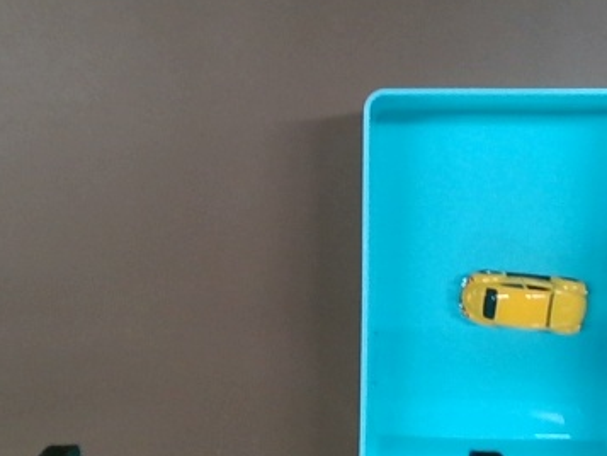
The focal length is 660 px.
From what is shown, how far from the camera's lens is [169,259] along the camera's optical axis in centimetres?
60.0

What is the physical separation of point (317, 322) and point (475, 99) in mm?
240

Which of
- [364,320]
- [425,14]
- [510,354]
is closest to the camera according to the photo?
[364,320]

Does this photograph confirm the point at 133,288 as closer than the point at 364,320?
No

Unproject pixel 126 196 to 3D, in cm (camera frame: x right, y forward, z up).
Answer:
(-15.8, 59.5, 2.8)

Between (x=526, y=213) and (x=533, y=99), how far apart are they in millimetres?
113

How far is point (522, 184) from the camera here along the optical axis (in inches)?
22.13

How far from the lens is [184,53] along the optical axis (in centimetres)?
57.1

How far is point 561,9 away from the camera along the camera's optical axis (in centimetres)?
53.8

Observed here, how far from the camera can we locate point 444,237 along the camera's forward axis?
0.575 meters

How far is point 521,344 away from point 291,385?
0.211 meters

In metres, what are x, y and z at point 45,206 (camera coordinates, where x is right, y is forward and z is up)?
(-0.234, 0.603, 0.019)

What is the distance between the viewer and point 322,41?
55.9cm

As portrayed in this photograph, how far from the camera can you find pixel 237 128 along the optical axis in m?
0.577

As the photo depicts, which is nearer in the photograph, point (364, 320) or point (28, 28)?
point (364, 320)

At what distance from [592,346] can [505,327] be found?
0.258 feet

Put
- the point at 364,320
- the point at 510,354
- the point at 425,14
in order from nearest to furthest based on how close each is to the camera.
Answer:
the point at 364,320
the point at 425,14
the point at 510,354

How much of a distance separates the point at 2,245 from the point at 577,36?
0.540 metres

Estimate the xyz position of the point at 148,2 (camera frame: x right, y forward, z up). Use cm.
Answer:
(-13.3, 56.7, 19.4)

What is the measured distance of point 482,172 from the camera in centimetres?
56.4

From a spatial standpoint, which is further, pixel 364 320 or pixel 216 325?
pixel 216 325

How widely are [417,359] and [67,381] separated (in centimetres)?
32.9

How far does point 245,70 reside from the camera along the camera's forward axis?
1.866 ft
